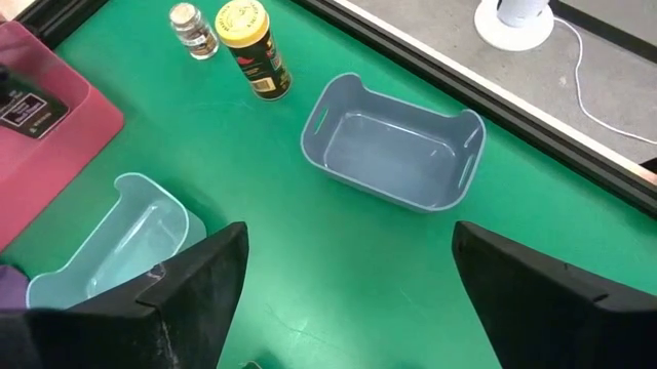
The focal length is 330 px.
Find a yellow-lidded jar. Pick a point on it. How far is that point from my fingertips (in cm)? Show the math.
Where the fingertips would meet: pixel (359, 239), depth ~ 10.9 cm
Yellow-lidded jar: pixel (242, 16), depth ~ 30.7 cm
Ahead = object depth - fingertip depth = 30.7 - 10.9 = 19.8 cm
Right of the fingertips ~ -8.9 cm
Down from the fingertips ~ -17.3 cm
Straight-line distance = sqrt(ahead**2 + right**2 + down**2) = sqrt(19.8**2 + (-8.9)**2 + (-17.3)**2) = 27.8 cm
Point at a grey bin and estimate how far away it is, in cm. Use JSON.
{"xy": [400, 150], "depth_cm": 35.8}
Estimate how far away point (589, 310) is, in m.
0.06
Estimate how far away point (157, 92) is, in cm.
43.0
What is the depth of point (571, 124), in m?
1.20
